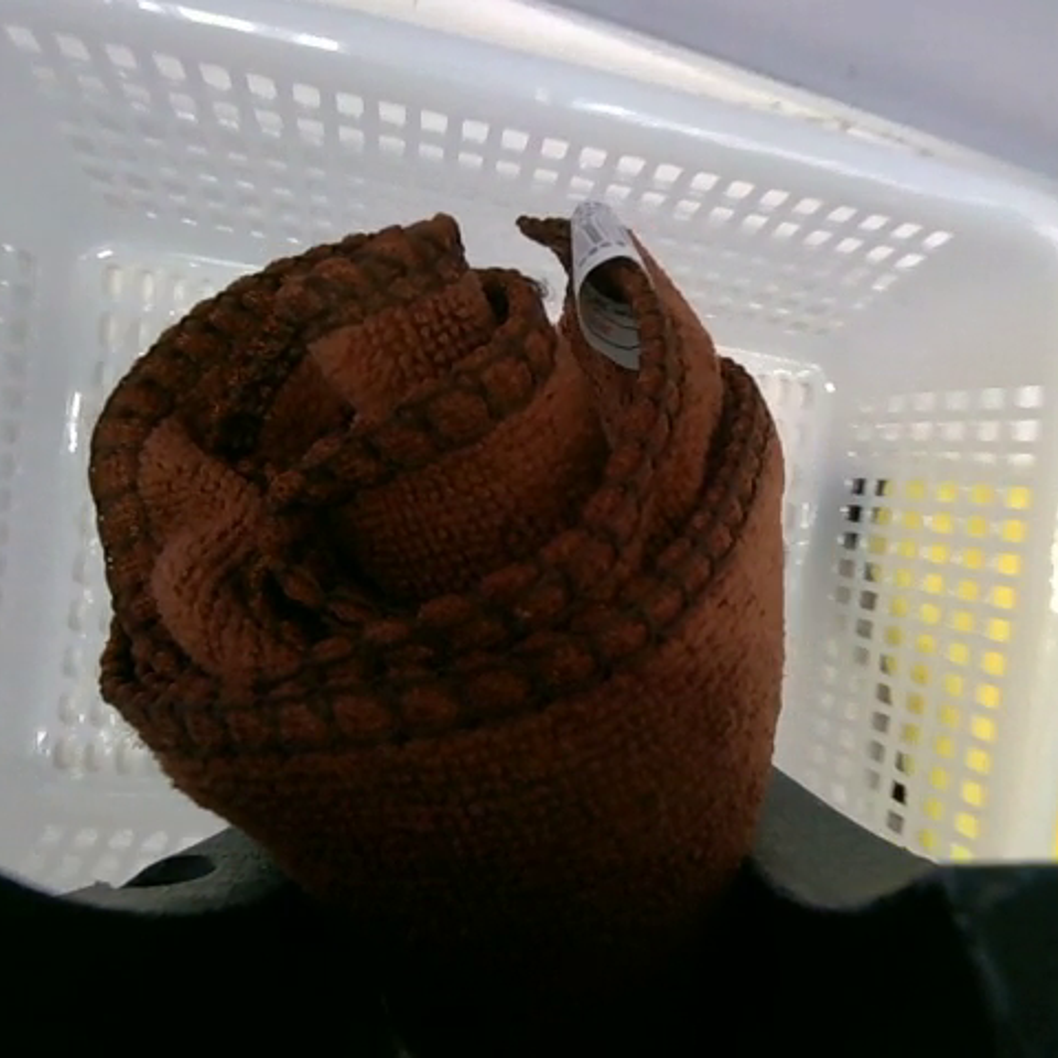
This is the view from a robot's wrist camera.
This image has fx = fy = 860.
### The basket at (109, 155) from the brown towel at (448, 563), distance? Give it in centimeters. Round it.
25

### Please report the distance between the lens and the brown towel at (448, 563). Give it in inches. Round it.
3

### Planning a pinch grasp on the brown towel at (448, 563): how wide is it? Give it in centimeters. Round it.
6

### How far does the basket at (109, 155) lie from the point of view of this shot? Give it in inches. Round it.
10

